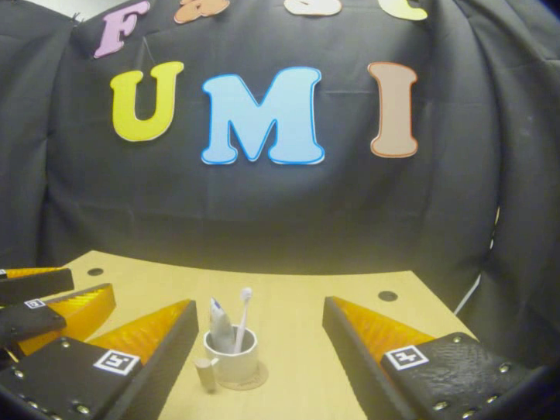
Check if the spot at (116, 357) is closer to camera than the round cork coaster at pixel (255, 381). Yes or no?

Yes

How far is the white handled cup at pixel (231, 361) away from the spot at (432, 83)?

86.2 cm

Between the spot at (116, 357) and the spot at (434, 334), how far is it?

57.1 cm

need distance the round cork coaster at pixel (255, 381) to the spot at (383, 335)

34.3 cm

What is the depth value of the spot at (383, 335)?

9.8 cm

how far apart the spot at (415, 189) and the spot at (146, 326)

68.0 cm

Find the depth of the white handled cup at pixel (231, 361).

28.4 cm

